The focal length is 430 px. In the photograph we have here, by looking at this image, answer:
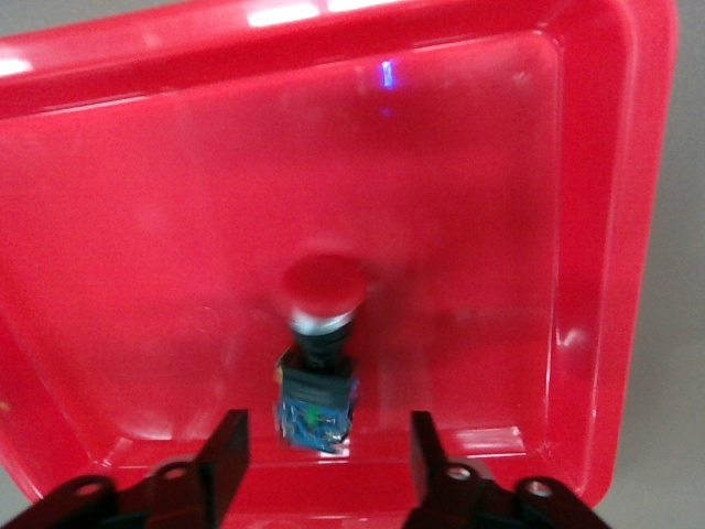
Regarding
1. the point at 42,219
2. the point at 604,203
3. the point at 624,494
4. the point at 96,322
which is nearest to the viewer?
the point at 604,203

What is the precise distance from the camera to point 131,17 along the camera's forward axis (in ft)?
0.473

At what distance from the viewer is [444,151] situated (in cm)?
17.6

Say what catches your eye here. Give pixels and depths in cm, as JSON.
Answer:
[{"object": "red tray", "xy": [133, 220], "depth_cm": 20.3}]

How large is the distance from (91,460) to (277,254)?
20.4cm

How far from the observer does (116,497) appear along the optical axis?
0.348ft

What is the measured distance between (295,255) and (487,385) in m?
0.122

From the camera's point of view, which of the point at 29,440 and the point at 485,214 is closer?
the point at 485,214

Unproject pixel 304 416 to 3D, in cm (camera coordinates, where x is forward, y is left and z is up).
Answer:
(22.6, 2.7, -7.8)

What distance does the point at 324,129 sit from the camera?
17.6cm

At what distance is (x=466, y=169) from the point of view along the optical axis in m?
0.178

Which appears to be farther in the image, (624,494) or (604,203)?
(624,494)

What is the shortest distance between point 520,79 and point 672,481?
0.243 metres

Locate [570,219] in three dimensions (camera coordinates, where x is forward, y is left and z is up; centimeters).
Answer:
(17.7, -8.9, 2.1)

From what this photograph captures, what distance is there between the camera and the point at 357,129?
17.5 centimetres

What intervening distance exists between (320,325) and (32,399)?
0.609 ft

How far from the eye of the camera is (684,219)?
0.591ft

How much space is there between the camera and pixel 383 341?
220 millimetres
